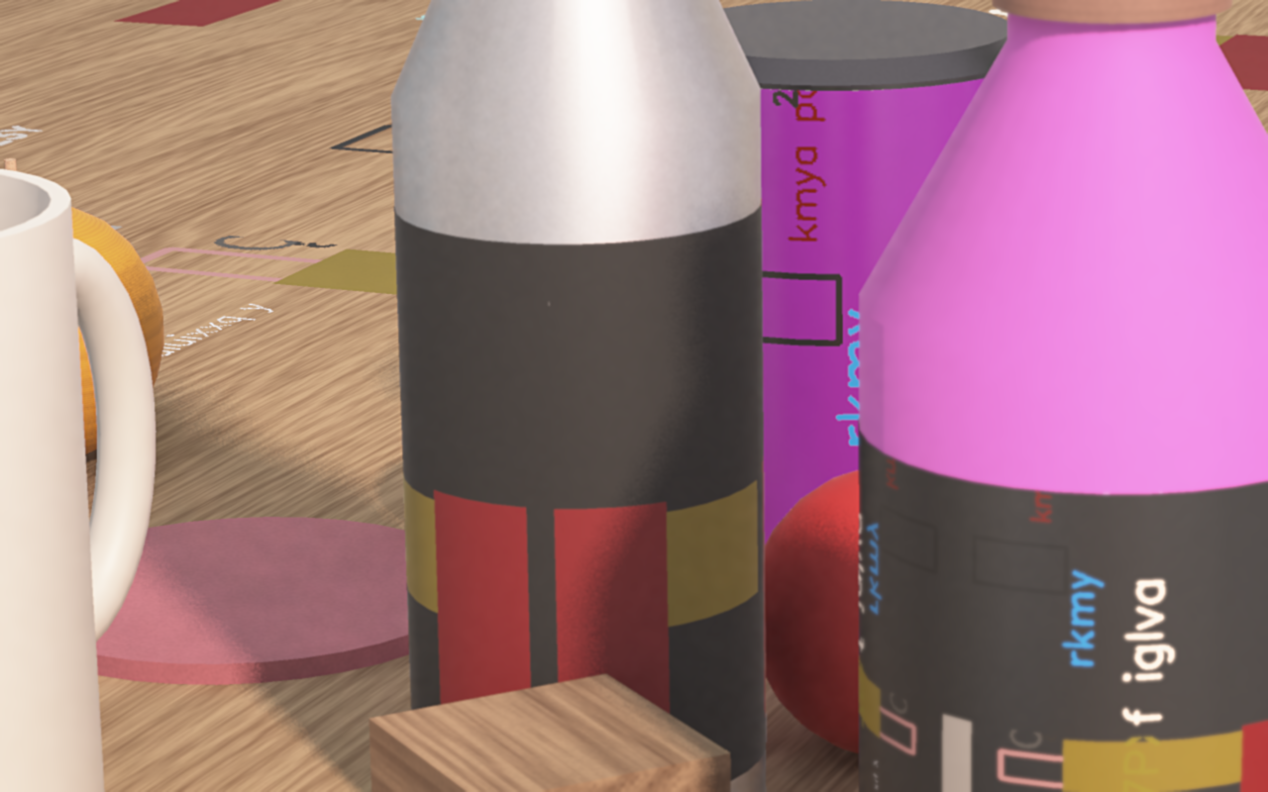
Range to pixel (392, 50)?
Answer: 53 in
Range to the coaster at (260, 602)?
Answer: 29 in
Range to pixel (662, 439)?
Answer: 23 in
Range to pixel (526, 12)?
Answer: 23 in
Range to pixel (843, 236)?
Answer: 28 in
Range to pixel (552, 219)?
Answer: 23 in
